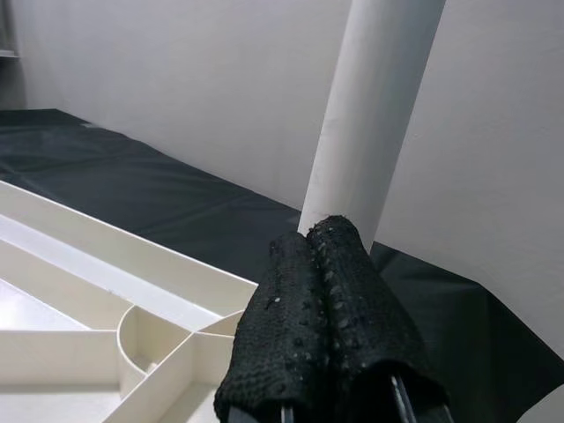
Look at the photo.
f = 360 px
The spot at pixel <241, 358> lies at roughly 2.3 in from the camera.
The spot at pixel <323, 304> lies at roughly 2.5 in from the camera.
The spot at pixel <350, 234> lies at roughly 3.4 in from the camera.
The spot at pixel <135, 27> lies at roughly 30.2 in from the camera.
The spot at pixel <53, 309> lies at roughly 9.1 in from the camera.
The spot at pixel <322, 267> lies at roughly 2.9 in from the camera.
